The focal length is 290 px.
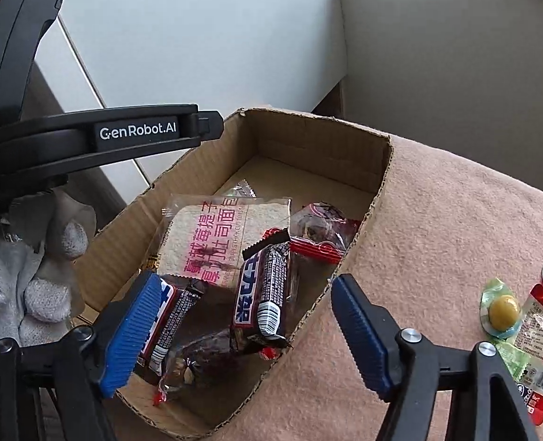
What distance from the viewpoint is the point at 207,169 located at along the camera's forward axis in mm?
277

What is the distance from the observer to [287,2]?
1.316 feet

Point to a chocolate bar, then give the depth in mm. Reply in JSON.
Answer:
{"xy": [263, 280], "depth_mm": 154}

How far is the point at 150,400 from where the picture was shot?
0.143m

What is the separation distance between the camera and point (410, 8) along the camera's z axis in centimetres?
46.4

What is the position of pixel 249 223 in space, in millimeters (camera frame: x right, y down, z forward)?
(-16, 2, 213)

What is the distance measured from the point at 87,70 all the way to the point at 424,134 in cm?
77.4

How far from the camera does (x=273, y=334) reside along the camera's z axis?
131mm

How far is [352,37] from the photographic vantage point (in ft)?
1.990

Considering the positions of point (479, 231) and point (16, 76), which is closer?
point (16, 76)

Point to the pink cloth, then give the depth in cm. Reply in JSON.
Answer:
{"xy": [454, 233], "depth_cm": 22.1}

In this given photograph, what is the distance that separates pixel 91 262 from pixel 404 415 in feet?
0.767

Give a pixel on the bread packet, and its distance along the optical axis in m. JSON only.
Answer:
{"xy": [209, 233], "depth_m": 0.214}

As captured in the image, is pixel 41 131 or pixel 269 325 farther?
pixel 269 325

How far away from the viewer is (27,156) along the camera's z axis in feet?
0.202

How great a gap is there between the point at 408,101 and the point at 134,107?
744 millimetres

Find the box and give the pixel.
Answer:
(379, 186)

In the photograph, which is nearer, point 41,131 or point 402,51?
point 41,131

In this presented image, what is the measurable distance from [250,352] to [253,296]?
0.098ft

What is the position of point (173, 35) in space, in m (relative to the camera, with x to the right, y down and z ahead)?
(-0.107, -0.210, 0.266)

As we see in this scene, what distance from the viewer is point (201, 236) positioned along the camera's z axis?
21.3cm
